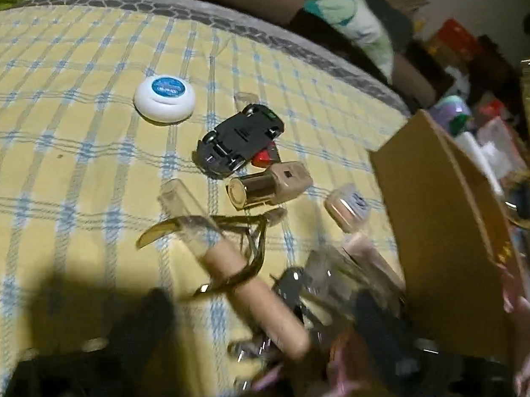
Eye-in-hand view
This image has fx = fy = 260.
### Which one is farther, camera-wise: the small beige jar at pixel (348, 204) or the overturned toy car at pixel (240, 140)?
The small beige jar

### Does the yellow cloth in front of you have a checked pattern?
Yes, it has a checked pattern of blue and white lines.

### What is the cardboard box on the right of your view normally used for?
A cardboard box is normally used for storing or carrying things.

### Jaw opening for the small beige jar at pixel (348, 204)?
3.8cm

### Kindly provide the distance between the gold-and-beige tube at pixel (270, 183) and the white round tin at pixel (164, 99).
9.4cm

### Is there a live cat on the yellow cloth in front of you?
No, there is no cat on the cloth.

